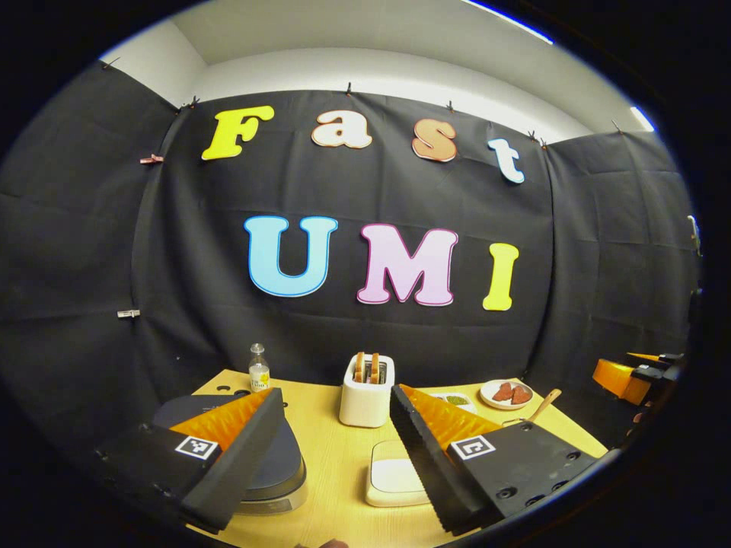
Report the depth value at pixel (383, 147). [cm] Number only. 81.2
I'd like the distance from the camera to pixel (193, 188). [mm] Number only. 776
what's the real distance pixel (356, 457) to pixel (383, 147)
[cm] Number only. 110.1
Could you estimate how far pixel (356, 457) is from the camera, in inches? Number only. 15.9
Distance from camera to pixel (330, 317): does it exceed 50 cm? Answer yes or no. yes
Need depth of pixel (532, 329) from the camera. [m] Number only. 0.780
